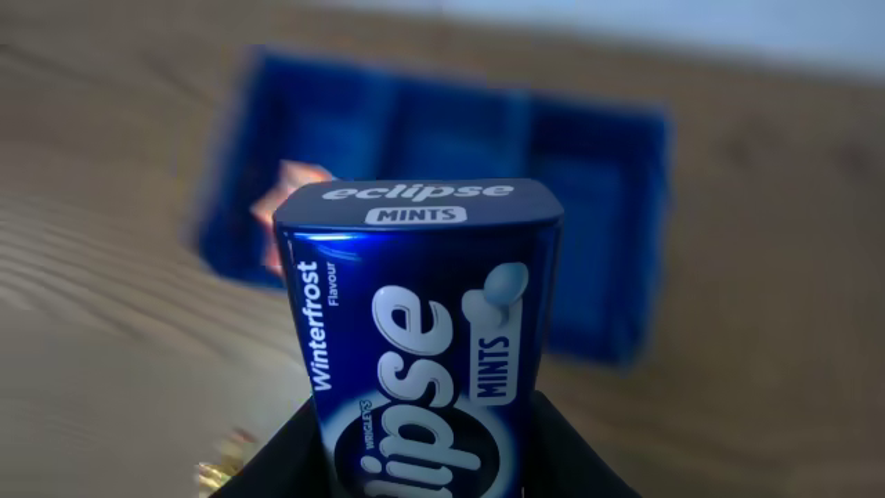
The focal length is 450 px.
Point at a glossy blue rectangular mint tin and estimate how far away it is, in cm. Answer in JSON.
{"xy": [414, 332], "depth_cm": 6.1}
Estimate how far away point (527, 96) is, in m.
0.309
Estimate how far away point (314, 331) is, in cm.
6.2
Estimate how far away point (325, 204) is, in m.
0.065
